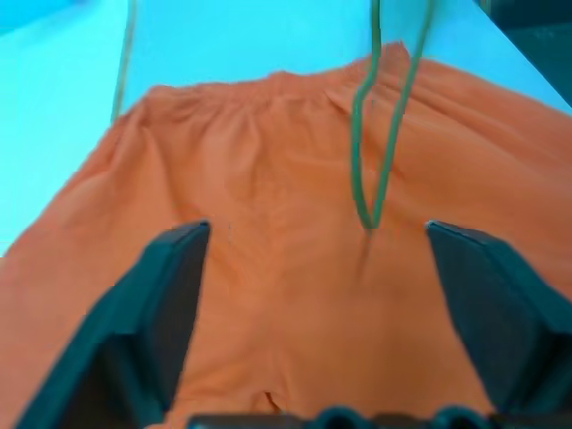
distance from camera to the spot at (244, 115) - 30.9cm
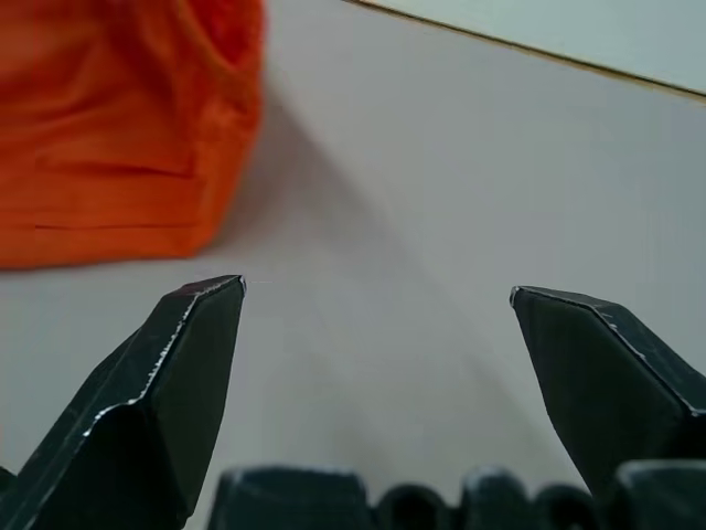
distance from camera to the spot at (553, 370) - 8.5cm
